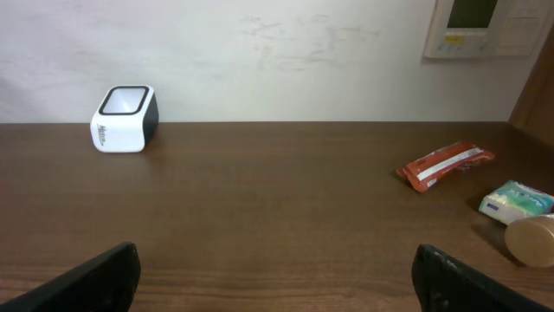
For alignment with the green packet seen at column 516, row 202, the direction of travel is right.
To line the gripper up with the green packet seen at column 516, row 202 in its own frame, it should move 29.3 centimetres right and 12.2 centimetres down.
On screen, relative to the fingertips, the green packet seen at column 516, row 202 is higher.
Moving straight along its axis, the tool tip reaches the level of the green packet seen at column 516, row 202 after 21.5 centimetres.
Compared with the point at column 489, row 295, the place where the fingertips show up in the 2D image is higher.
